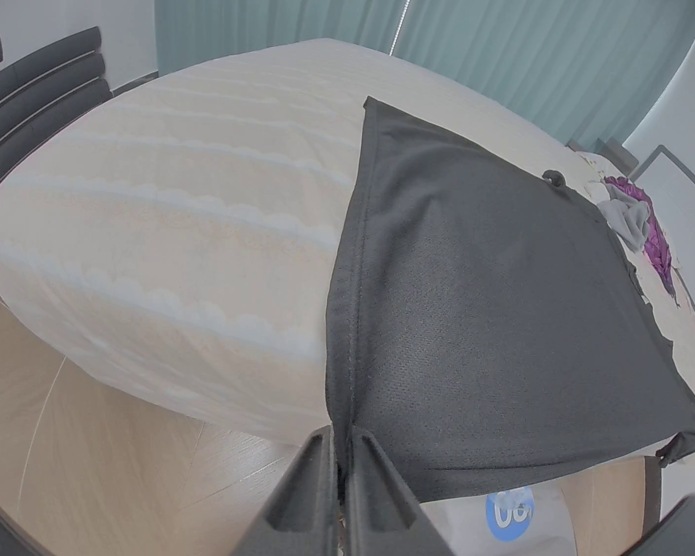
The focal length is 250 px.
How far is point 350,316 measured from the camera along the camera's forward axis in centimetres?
13.4

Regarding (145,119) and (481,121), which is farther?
(481,121)

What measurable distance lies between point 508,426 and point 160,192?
0.952 ft

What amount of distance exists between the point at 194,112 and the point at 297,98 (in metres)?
0.150

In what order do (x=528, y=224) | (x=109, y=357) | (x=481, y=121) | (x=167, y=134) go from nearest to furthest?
(x=109, y=357)
(x=167, y=134)
(x=528, y=224)
(x=481, y=121)

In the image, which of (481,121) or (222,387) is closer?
(222,387)

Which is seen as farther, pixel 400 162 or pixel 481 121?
pixel 481 121

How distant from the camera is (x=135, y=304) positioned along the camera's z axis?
0.127 metres

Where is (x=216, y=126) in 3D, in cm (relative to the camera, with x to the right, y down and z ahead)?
(-13.9, -16.7, 23.6)

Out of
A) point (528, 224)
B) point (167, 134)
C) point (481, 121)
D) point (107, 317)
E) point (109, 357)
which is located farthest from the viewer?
point (481, 121)

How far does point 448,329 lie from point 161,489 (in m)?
0.583

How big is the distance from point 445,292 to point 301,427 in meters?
0.170

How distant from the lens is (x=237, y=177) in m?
0.190

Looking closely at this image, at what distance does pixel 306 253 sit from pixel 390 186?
97 mm

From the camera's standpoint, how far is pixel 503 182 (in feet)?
0.925

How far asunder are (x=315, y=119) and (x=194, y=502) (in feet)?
2.183

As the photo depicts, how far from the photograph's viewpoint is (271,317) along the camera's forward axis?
138mm

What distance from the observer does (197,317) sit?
13.2cm

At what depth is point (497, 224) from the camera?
22.4 centimetres

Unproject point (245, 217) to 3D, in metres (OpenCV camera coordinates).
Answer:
(-0.070, -0.043, 0.168)

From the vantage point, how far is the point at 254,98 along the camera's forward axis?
30.4 centimetres

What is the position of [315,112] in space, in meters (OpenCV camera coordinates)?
(-0.042, -0.220, 0.306)

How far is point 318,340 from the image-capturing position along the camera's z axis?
0.452 feet
